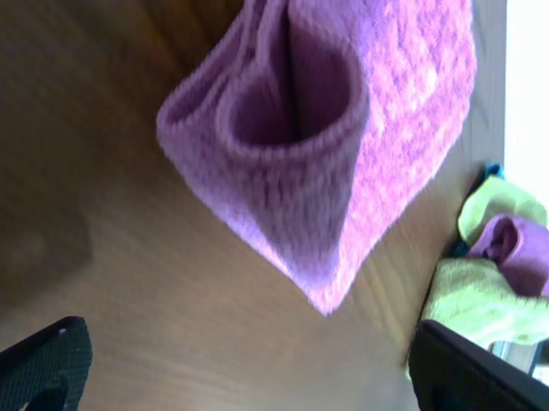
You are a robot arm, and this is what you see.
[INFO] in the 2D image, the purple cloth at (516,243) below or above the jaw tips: Above
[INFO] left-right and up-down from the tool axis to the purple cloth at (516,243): Right by 307 mm and down by 151 mm
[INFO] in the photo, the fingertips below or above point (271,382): Above
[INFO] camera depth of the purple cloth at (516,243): 419 mm
